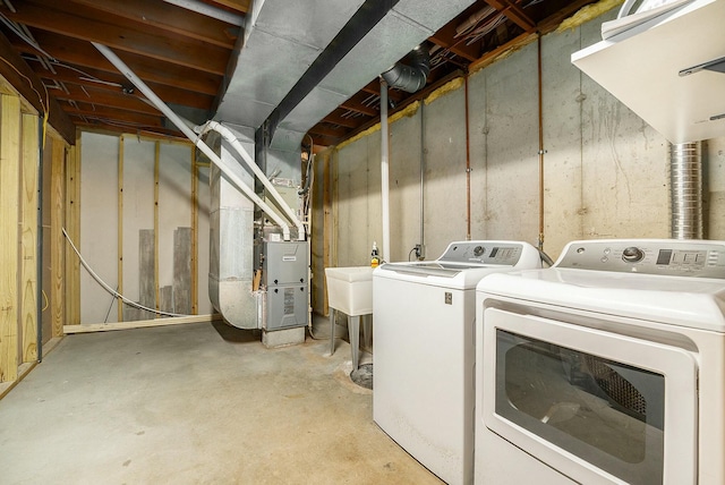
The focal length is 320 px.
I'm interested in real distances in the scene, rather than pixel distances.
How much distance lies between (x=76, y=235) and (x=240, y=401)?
3.32 meters

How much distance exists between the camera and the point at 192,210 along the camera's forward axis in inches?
172

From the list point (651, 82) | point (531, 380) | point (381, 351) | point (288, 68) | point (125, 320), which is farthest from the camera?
point (125, 320)

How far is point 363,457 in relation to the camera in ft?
5.24

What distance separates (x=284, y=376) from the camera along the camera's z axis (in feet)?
8.29

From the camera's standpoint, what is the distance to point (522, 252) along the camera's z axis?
5.34 feet

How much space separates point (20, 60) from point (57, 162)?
51.4 inches

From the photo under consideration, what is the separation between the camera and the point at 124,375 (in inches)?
100

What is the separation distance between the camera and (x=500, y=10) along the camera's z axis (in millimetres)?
1903

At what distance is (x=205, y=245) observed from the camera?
447cm

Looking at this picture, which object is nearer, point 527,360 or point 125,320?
point 527,360

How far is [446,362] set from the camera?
1379 millimetres

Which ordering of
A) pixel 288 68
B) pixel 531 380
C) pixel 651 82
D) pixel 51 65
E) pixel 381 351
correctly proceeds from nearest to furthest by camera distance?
1. pixel 651 82
2. pixel 531 380
3. pixel 381 351
4. pixel 288 68
5. pixel 51 65

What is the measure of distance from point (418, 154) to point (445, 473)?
7.93ft

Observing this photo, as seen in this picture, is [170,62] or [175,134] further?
[175,134]

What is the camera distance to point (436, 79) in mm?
2805

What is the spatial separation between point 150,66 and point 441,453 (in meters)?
3.57

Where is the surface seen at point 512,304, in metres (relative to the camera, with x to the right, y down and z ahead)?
(0.52, 0.21, 1.10)

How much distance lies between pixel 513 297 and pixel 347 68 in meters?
1.77

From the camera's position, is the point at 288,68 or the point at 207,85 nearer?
the point at 288,68

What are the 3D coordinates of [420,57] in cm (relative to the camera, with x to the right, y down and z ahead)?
(44, -140, 240)

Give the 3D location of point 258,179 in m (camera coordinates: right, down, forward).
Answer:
(-1.08, -0.66, 3.32)

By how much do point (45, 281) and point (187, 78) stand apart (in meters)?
2.46
